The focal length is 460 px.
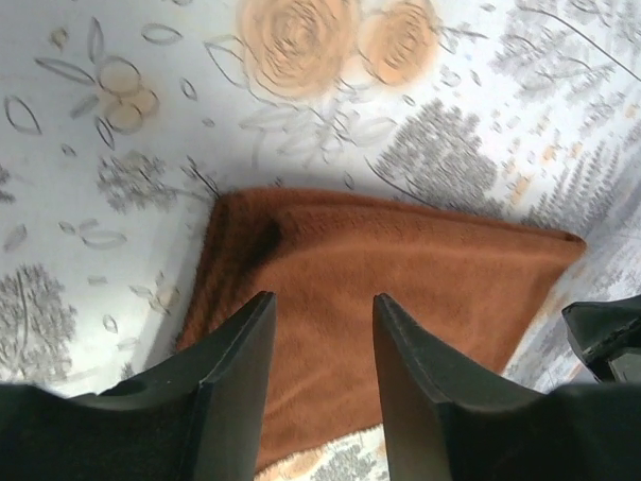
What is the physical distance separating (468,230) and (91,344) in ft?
0.565

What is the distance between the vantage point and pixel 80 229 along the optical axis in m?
0.121

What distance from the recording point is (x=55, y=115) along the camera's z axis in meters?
0.103

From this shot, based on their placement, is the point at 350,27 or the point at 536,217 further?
the point at 536,217

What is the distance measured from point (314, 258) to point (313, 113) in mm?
52

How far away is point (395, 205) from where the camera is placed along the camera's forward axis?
7.54 inches

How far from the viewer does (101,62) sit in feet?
0.337

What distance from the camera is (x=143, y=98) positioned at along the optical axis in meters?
0.112

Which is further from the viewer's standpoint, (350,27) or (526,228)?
(526,228)

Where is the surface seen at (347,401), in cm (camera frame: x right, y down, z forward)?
(1.5, 8.7, 24.5)

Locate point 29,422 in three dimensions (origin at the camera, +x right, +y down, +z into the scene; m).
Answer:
(-0.022, 0.013, 0.034)

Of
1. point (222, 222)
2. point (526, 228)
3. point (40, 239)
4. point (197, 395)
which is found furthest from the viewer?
point (526, 228)

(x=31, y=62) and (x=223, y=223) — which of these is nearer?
(x=31, y=62)

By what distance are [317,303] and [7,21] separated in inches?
5.19

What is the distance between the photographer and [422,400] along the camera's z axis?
0.069 m

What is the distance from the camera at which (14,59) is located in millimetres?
94

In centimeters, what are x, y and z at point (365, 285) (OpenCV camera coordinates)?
(2.0, 1.9, 19.9)

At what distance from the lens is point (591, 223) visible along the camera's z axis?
1.220 ft

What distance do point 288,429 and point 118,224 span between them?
142 mm

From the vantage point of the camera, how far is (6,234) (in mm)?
111

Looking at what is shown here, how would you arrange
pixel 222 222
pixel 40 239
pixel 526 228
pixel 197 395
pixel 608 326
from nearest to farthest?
pixel 197 395
pixel 40 239
pixel 222 222
pixel 526 228
pixel 608 326

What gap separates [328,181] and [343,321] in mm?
68

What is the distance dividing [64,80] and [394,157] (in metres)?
0.116
